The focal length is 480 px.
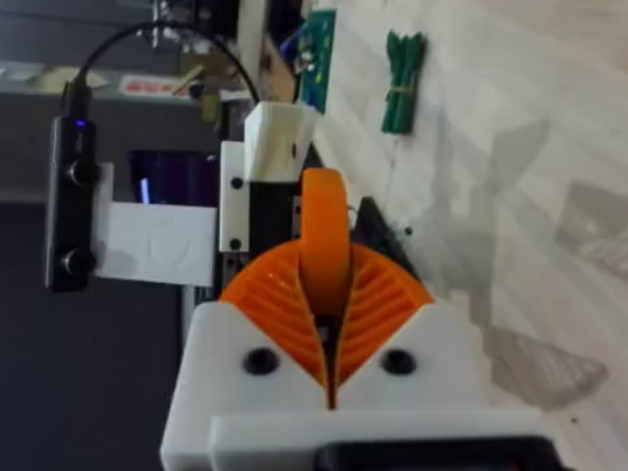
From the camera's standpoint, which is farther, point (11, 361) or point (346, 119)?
point (11, 361)

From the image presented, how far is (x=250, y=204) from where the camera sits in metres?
0.32

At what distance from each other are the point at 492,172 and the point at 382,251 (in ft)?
0.62

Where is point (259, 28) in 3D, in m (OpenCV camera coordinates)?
(-0.302, -1.154, 2.642)

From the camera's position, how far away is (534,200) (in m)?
0.31

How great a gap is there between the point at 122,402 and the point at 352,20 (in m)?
3.05

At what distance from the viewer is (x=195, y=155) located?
236.8cm

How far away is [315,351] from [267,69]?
2.14 metres

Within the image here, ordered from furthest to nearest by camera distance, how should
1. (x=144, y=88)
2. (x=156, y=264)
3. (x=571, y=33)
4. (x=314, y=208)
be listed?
(x=144, y=88)
(x=156, y=264)
(x=571, y=33)
(x=314, y=208)

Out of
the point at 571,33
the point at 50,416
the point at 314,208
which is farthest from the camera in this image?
the point at 50,416

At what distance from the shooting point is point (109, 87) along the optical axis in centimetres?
427.3

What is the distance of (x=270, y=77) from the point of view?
2052 mm

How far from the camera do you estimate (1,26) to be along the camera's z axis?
4.01m

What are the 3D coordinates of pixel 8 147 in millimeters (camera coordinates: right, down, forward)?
(-2378, -689, 3723)

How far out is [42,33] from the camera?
413.1cm

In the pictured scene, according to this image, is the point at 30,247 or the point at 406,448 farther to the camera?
the point at 30,247

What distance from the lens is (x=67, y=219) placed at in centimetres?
34.4

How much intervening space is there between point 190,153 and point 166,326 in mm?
1586

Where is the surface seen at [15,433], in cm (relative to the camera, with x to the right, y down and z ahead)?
(-171.7, 114.0, 277.0)

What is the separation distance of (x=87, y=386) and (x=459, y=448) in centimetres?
343.1

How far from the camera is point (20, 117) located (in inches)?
143.23

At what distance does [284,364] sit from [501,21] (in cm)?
31.9
